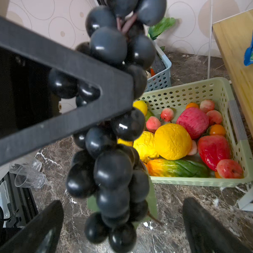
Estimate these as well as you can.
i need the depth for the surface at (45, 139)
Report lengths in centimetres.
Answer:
About 6.1 centimetres.
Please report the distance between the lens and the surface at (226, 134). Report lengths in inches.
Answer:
12.2 inches, roughly.
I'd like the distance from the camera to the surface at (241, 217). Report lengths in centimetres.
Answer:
I'd say 25.5 centimetres.
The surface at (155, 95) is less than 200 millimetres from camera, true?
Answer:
no
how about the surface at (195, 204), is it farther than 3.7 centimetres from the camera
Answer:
yes
